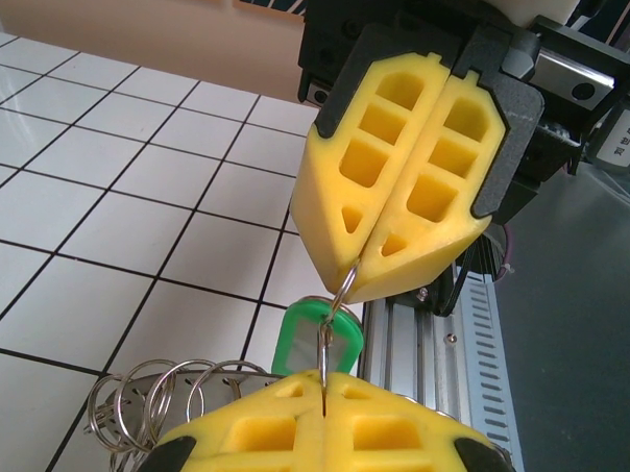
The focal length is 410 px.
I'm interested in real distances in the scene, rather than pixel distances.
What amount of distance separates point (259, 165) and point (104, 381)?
317 millimetres

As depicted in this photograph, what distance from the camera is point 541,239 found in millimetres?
528

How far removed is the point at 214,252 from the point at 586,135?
1.137 ft

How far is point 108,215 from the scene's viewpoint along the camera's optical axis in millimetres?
432

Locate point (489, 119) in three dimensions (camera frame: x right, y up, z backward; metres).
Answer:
(0.046, 0.030, -0.107)

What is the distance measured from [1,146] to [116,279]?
0.25 metres

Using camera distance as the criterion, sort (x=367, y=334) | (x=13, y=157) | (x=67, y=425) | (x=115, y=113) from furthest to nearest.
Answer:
(x=115, y=113)
(x=13, y=157)
(x=367, y=334)
(x=67, y=425)

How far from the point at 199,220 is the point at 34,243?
15.6 centimetres

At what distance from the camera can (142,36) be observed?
2.287 feet

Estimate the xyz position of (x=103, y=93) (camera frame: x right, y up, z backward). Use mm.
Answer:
(-305, 206, -594)

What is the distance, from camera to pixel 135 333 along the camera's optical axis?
0.34m

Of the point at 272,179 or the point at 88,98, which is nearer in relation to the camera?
the point at 272,179

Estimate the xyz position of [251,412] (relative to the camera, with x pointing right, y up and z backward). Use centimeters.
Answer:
(-1.1, -3.1, -7.2)

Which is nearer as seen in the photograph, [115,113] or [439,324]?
[439,324]

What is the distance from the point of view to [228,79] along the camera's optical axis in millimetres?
723

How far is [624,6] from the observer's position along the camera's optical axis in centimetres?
58.0

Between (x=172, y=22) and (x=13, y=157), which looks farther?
(x=172, y=22)

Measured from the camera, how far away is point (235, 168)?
0.52 meters

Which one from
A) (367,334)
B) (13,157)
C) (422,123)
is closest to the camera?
(422,123)

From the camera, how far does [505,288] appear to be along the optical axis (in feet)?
1.49

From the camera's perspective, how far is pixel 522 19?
125mm
